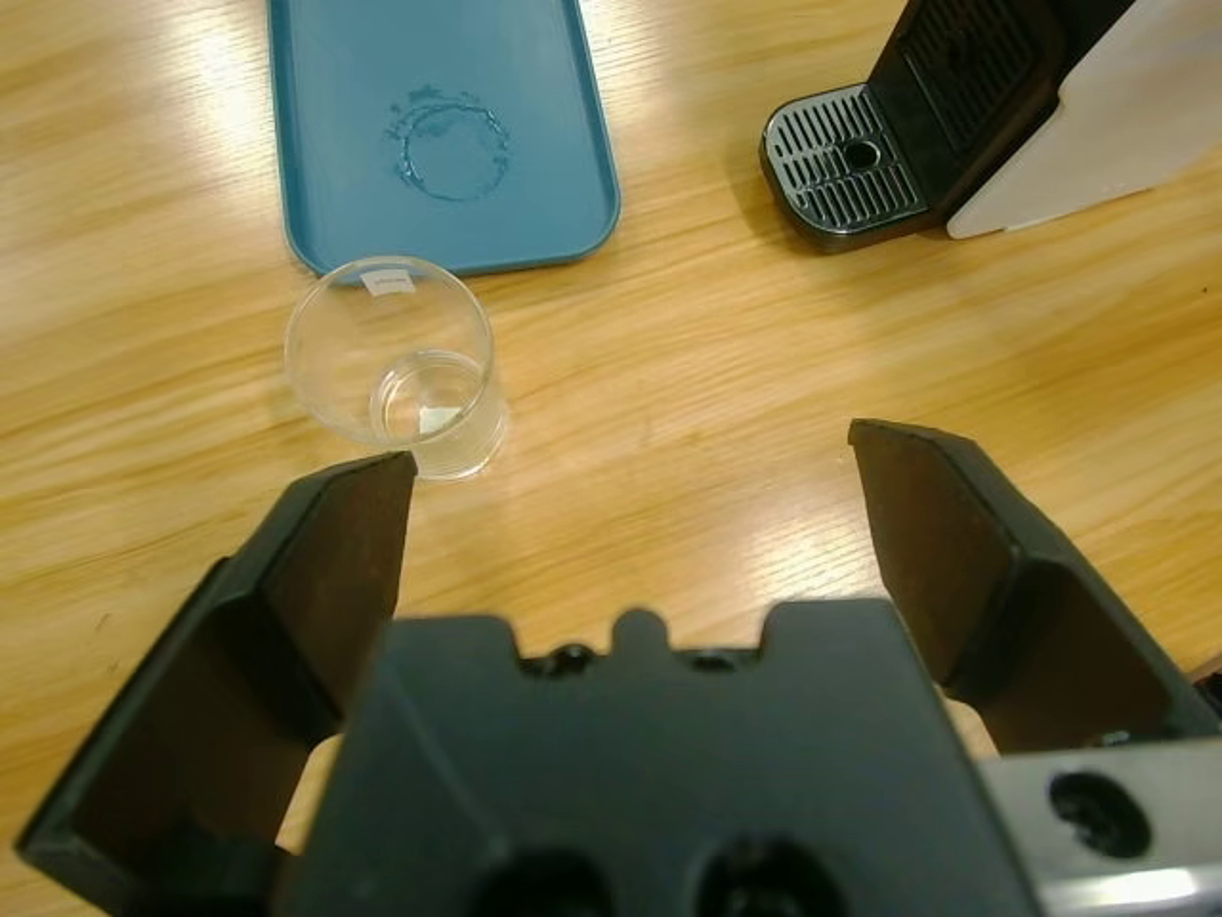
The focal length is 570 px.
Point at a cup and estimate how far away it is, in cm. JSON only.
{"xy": [388, 339], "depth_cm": 28.8}
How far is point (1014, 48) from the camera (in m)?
0.226
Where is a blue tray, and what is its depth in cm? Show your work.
Location: (443, 132)
Endpoints: (279, 136), (606, 136)
Size in the image = 606 - 279 = 327 px
Actual size ≈ 17.1 cm
Depth = focal length · actual size / size in the image = 570 · 17.1 / 327 = 29.8 cm
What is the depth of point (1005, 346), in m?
0.322
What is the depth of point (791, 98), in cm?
33.7
